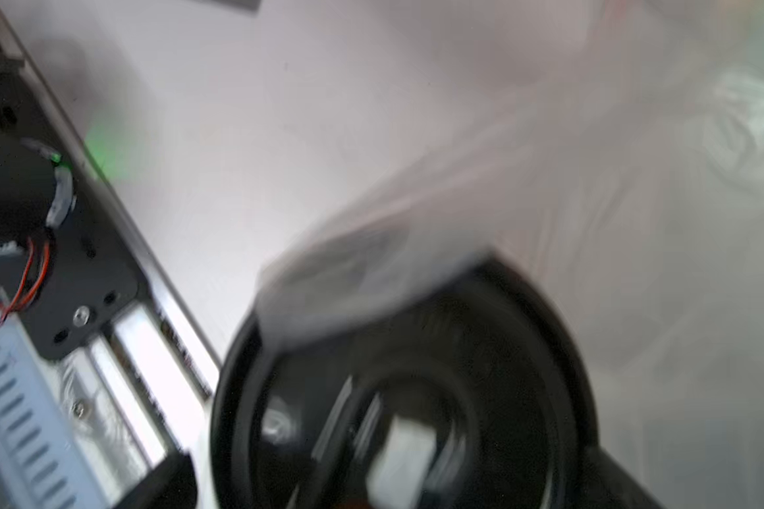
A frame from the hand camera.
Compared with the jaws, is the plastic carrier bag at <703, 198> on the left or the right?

right

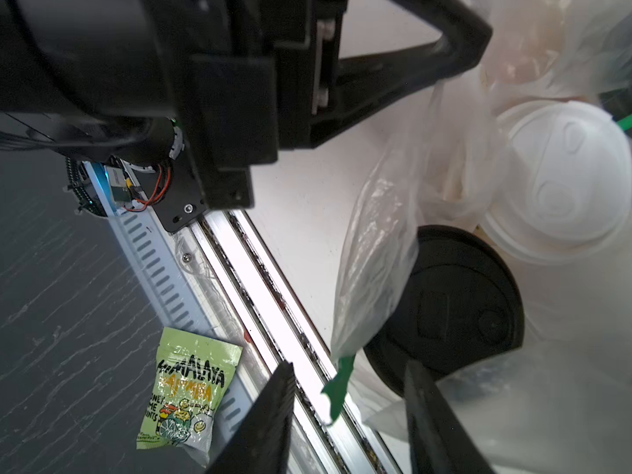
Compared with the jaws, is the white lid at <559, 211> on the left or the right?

right

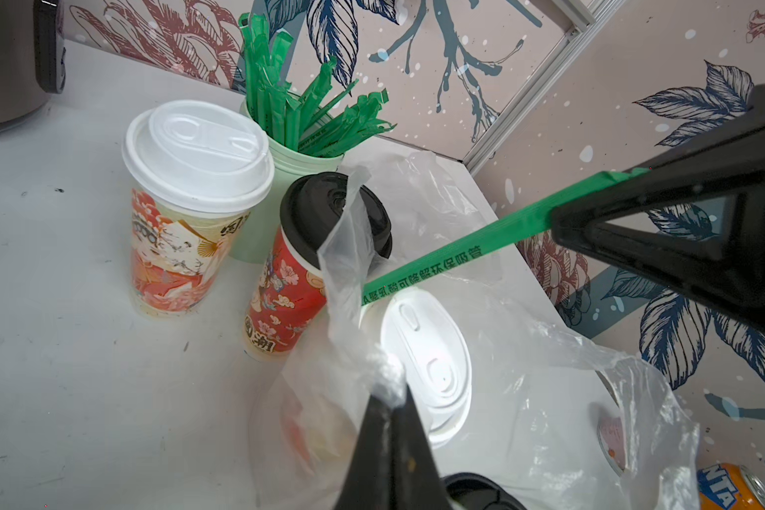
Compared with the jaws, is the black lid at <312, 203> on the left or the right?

left

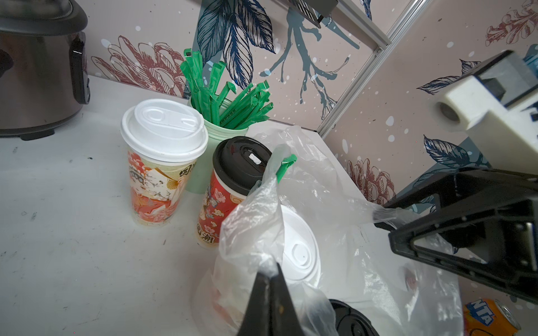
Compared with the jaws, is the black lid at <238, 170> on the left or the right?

left

